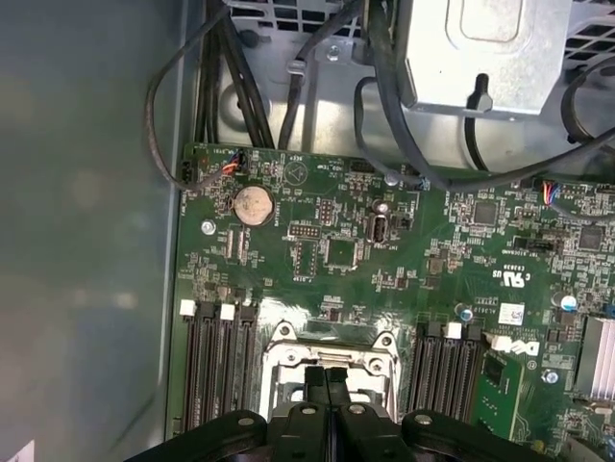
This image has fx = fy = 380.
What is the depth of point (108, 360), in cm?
14.9
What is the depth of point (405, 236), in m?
0.204
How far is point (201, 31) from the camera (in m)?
0.177
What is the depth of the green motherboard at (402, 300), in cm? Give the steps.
Actual size ~ 23.5 cm
Edges: (175, 290), (605, 309)
Size in the image = sqrt((605 - 175)**2 + (309 - 290)**2) = 430 px
Distance from the camera = focal length * actual size / size in the image = 380 * 23.5 / 430 = 20.8 cm
